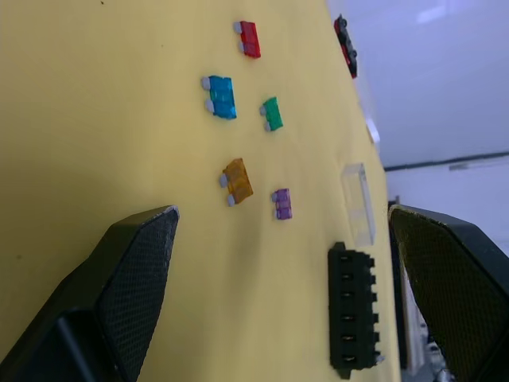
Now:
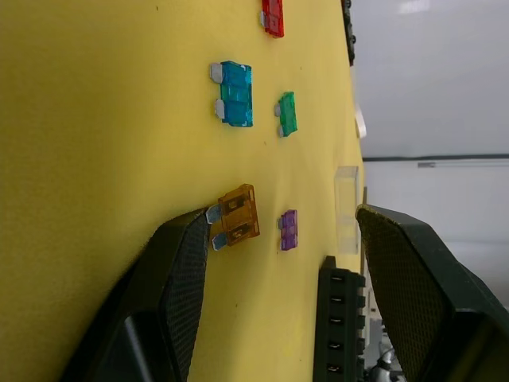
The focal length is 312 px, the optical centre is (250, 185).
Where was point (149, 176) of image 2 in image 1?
[162, 146]
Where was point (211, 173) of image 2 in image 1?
[207, 150]
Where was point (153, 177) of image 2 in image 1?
[165, 147]
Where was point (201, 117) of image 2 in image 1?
[196, 112]
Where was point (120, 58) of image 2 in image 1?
[139, 76]
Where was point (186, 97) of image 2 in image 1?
[184, 99]
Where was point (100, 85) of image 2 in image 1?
[129, 91]
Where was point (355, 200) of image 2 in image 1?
[362, 193]
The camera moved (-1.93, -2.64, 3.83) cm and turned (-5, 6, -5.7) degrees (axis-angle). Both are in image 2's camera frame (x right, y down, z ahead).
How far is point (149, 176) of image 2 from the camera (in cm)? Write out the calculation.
In image 1: (162, 146)
Lens distortion: small
Corrected for the turn = (162, 146) rotated by (5, -6, 5.7) degrees = (130, 105)
Parallax in y = 105 − 176 = -71 px
Pixels from centre = 105 − 185 = -80 px
Depth = (focal length × move down − pixels from centre × move ahead) ÷ parallax = (312 × (-2.64) − (-80) × 3.83) ÷ (-71) = (-823.68 − (-306.4)) ÷ (-71) = -517.28 ÷ (-71) = 7.3 cm
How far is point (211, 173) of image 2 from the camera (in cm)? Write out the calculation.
In image 1: (207, 150)
Lens distortion: small
Corrected for the turn = (207, 150) rotated by (5, -6, 5.7) degrees = (177, 115)
Parallax in y = 115 − 173 = -58 px
Pixels from centre = 115 − 185 = -70 px
Depth = (focal length × move down − pixels from centre × move ahead) ÷ parallax = (312 × (-2.64) − (-70) × 3.83) ÷ (-58) = (-823.68 − (-268.1)) ÷ (-58) = -555.58 ÷ (-58) = 9.6 cm
